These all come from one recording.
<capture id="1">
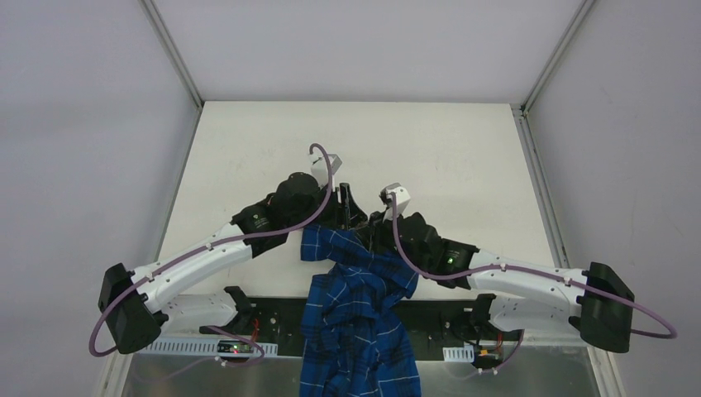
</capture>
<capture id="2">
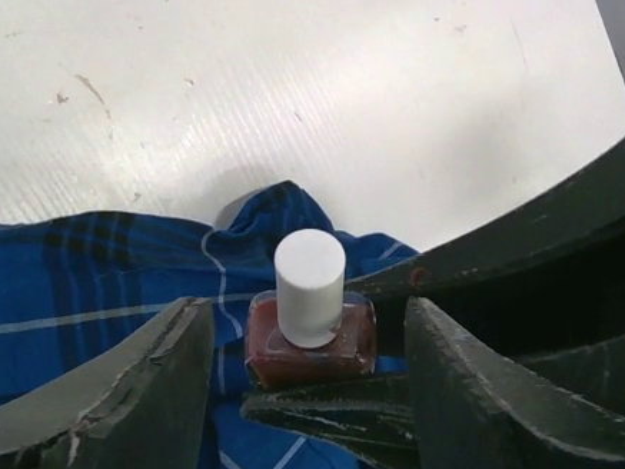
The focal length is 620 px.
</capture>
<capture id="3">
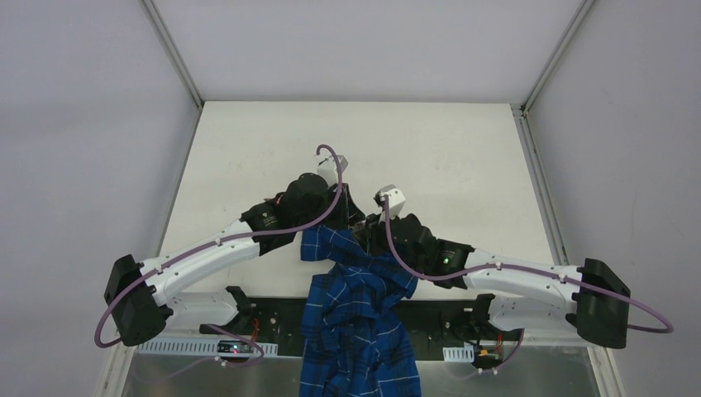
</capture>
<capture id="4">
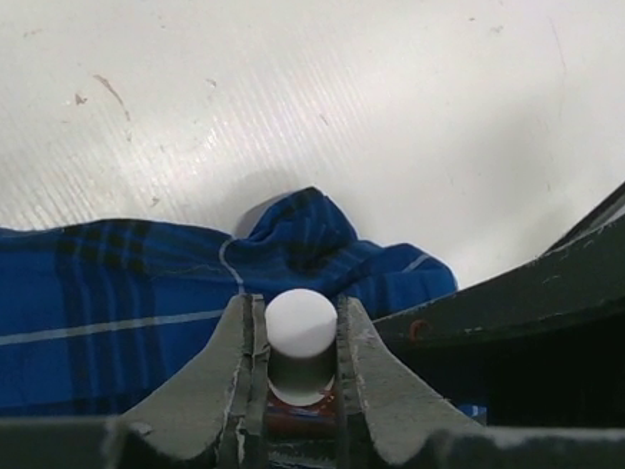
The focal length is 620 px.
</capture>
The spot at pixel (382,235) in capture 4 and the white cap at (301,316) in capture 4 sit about 27.2 cm from each other.
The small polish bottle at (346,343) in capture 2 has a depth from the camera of 16.0 cm.
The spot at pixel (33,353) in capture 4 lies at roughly 24.4 cm from the camera.
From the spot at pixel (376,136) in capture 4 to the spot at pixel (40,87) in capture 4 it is 19.8 cm.
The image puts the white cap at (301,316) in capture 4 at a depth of 12.7 cm.
